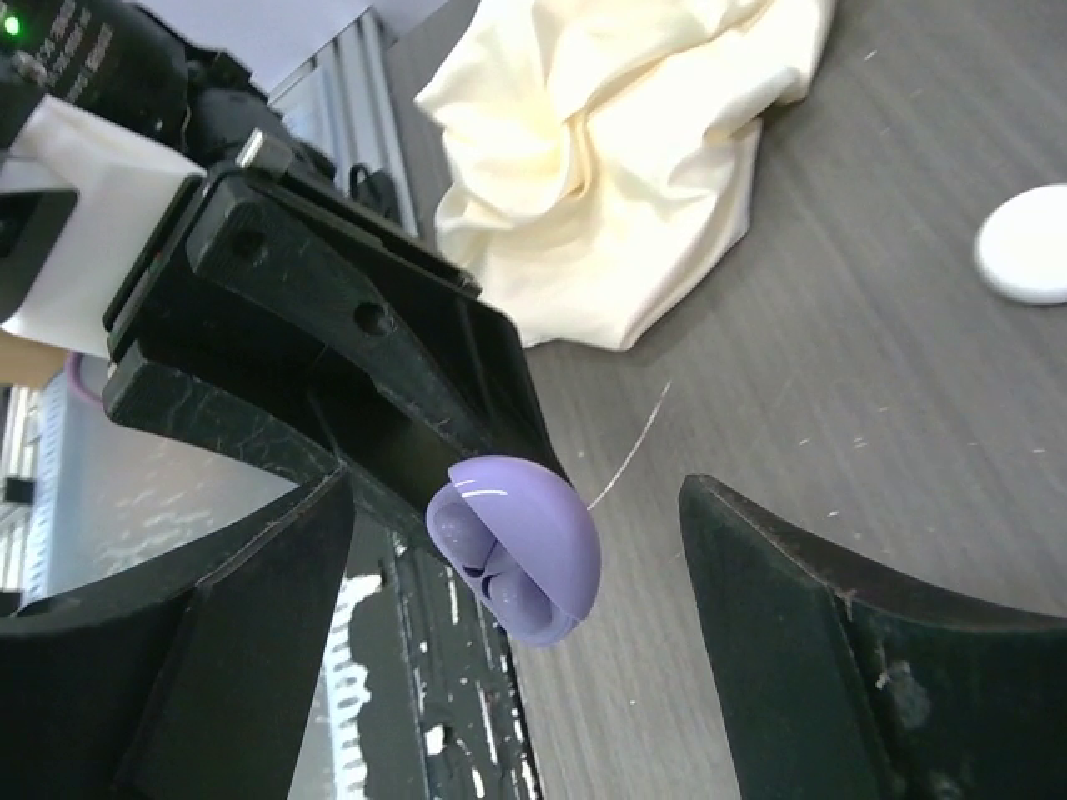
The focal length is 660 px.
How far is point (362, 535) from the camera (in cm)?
41.3
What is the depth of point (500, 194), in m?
0.360
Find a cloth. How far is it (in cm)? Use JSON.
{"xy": [597, 120], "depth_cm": 34.0}
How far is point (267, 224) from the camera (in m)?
0.146
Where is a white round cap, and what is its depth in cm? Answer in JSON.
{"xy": [1021, 245], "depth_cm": 25.9}
